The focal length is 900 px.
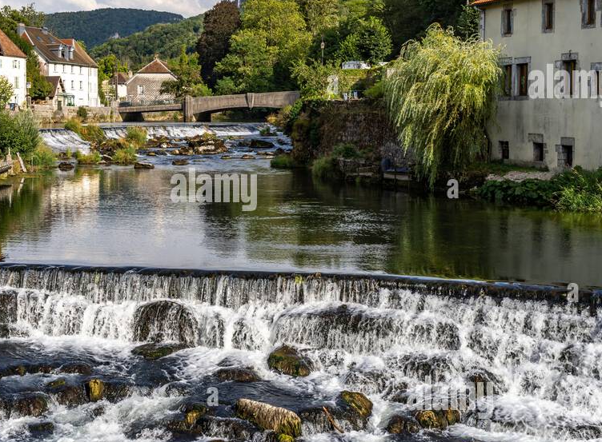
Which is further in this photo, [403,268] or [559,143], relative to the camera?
[559,143]

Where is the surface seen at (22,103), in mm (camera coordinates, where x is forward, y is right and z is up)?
(71055, -22324, 9477)

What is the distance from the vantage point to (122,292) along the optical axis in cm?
1898

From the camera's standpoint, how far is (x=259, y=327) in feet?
59.4

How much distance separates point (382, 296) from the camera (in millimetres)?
18451

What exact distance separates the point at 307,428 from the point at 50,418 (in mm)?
4067

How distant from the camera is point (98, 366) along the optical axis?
16.3m

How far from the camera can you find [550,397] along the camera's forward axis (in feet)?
51.7

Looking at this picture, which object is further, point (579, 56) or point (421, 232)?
point (579, 56)

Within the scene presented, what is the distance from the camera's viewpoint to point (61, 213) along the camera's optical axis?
103ft

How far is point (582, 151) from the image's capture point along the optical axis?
34.1 m

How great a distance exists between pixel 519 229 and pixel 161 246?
34.9ft

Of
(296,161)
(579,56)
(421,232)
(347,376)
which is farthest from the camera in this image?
(296,161)

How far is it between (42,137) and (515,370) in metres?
43.0

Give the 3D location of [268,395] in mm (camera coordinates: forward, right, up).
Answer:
(15179, -547, -2929)

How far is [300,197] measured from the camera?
3639cm

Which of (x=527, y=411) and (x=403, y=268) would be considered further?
(x=403, y=268)

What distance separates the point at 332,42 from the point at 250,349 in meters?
60.5

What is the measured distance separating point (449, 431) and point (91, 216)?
19262 mm

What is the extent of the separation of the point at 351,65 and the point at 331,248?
142ft

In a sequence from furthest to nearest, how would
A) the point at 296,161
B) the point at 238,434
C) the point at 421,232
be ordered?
the point at 296,161, the point at 421,232, the point at 238,434

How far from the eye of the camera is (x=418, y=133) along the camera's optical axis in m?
36.3

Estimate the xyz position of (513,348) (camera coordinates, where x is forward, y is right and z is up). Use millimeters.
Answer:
(16935, 3852, -2338)
